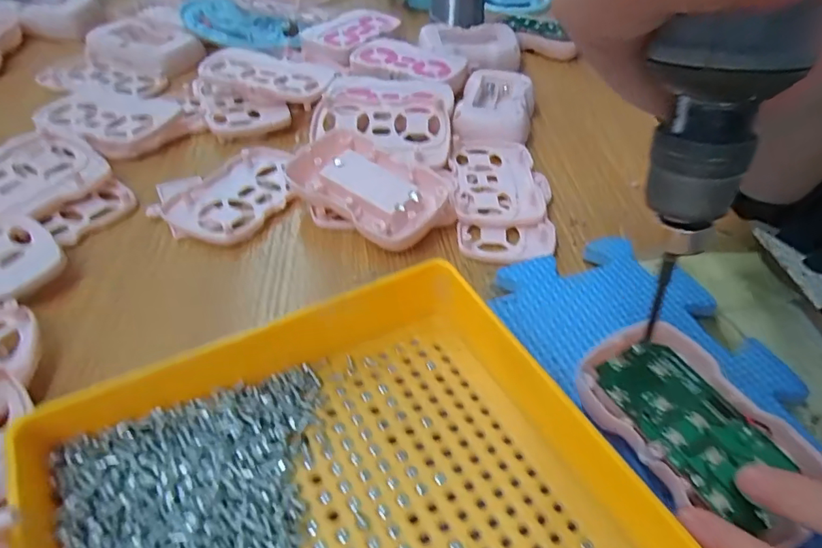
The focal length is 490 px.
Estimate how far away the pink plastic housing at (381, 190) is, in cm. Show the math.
Edge pixels: (298, 150), (448, 223)
True size ≈ 9.5 cm
Size in pixels = √((448 − 298)² + (223 − 150)²) = 167 px
Depth = focal length × true size / size in pixels = 490 × 9.5 / 167 = 27.9 cm
